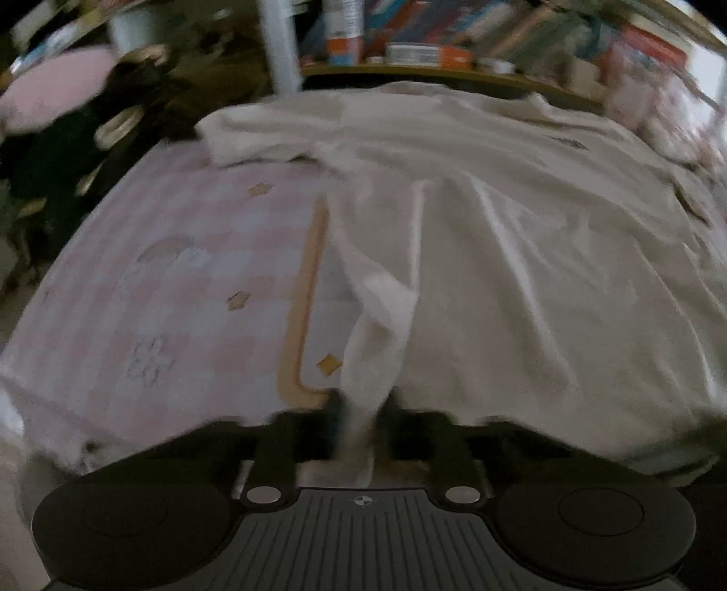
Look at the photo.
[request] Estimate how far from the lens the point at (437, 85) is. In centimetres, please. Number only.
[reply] 42.8
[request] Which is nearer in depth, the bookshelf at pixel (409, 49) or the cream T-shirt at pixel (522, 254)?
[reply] cream T-shirt
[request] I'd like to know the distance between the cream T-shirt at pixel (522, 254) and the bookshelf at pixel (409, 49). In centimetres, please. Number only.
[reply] 46.3
